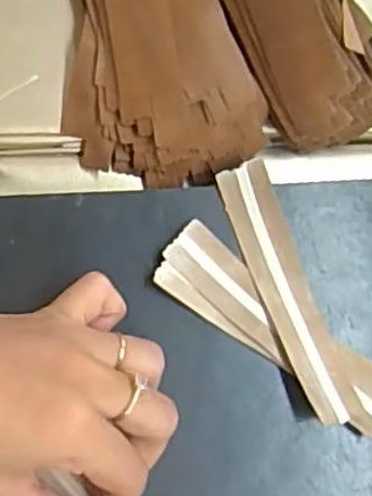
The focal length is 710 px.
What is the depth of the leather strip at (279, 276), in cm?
32.6
